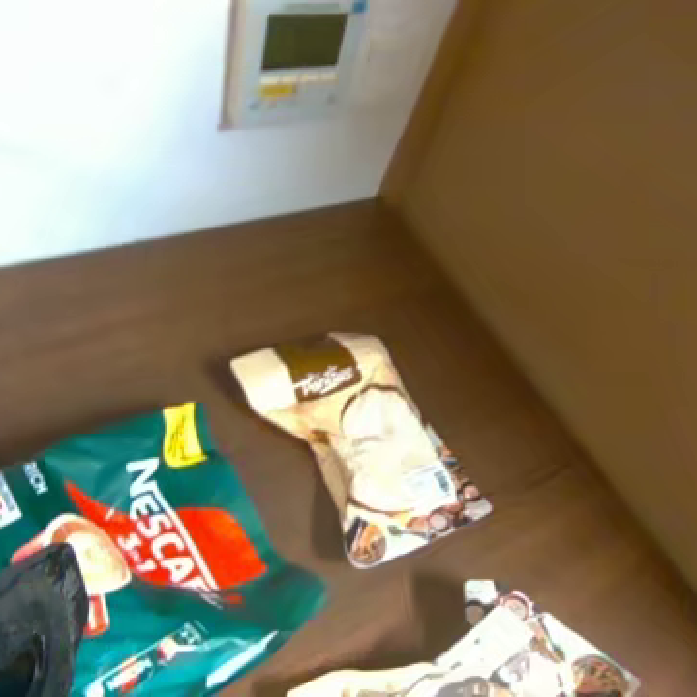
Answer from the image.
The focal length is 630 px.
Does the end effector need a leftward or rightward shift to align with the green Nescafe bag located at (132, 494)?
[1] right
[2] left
2
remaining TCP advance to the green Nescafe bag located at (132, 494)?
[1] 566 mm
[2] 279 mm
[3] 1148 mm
2
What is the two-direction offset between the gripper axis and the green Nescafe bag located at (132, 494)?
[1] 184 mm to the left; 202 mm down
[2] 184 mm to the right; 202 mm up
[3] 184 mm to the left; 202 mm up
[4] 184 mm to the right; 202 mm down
1
